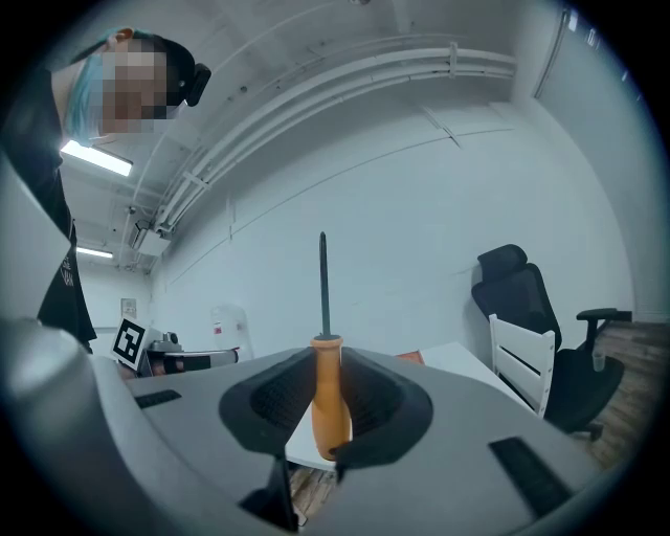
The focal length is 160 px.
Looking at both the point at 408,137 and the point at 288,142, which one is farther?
the point at 288,142

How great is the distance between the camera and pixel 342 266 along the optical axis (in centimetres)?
114.9

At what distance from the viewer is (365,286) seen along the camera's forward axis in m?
1.07

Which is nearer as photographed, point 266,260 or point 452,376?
point 452,376

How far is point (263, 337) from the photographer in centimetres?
131.7

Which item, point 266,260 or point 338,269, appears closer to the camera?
point 338,269

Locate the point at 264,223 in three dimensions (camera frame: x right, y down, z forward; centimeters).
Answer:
(-69.1, -46.6, 148.3)

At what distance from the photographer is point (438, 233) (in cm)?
93.9

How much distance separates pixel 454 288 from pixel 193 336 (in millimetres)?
3132

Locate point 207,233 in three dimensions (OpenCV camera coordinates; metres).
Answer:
(-1.766, -0.505, 1.861)

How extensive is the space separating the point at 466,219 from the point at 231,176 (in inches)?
109.83

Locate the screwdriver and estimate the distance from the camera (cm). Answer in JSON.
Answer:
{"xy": [330, 391], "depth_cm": 9.5}

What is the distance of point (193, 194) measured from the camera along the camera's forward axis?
1457 millimetres

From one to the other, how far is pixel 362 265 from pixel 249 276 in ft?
3.61

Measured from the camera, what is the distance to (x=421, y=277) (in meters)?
0.95

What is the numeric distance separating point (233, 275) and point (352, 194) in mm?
1443

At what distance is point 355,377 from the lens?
0.09 meters

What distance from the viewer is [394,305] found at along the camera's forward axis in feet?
3.25
